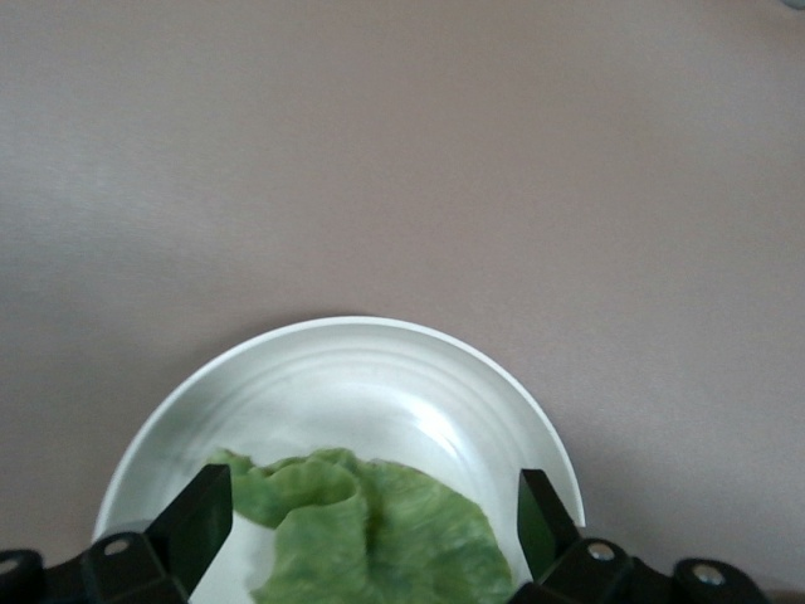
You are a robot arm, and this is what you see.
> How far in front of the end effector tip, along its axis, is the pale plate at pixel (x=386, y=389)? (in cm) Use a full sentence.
In the gripper's forward direction, the gap from the tips to the pale plate measures 5.4 cm.
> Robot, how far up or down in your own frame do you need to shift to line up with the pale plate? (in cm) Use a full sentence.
In the wrist camera image, the vertical offset of the pale plate from the gripper's pointing line is 2.1 cm up.
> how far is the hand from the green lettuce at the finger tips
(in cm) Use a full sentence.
The separation between the fingertips and the green lettuce measures 5.0 cm.
